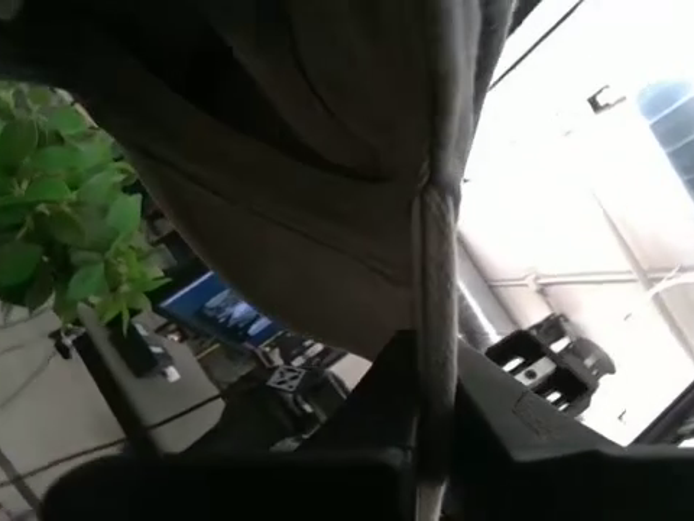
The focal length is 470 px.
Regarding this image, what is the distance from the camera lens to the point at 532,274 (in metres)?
3.853

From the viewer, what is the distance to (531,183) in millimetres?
3198

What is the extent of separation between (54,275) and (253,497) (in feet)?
1.395

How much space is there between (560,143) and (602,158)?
27.0 cm

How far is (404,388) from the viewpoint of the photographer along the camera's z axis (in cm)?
7.5

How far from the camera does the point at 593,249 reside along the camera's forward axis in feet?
10.155

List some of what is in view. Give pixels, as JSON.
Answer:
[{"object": "hat", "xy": [330, 174]}]

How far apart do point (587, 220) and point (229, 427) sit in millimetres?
3017

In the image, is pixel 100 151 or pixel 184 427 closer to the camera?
pixel 100 151

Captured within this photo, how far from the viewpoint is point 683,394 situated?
0.635m

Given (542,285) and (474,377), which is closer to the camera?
(474,377)

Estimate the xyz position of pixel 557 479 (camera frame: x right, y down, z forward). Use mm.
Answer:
(20, 21, 43)

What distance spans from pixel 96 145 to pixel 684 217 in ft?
9.247

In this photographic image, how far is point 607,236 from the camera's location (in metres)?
2.921

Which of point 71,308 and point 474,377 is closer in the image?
point 474,377

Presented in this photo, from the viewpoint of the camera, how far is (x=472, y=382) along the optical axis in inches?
3.01

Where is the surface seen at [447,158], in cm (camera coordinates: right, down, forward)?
(1.8, -1.8, 8.1)

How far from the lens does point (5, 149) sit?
1.132 ft
